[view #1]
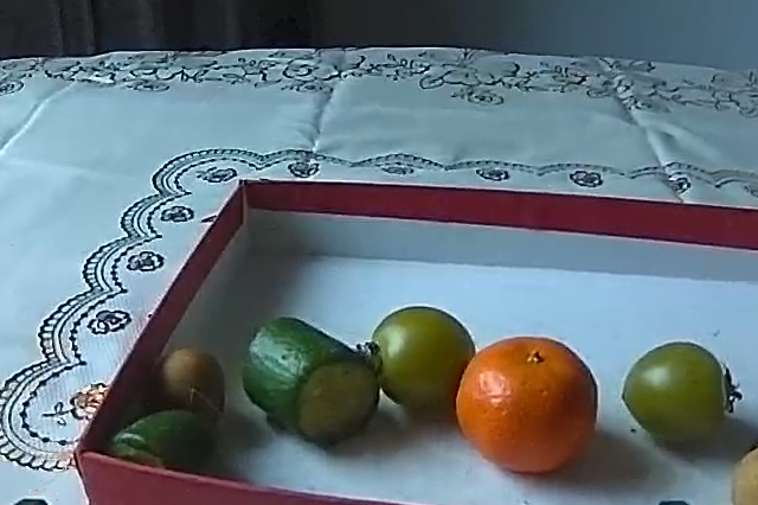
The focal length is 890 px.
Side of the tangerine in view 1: right.
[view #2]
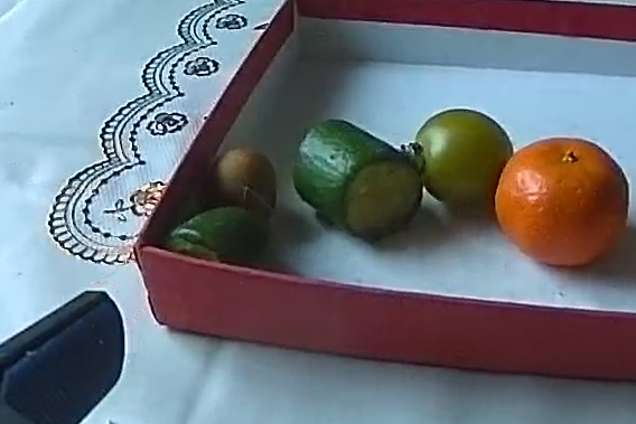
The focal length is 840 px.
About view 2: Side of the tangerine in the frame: right.
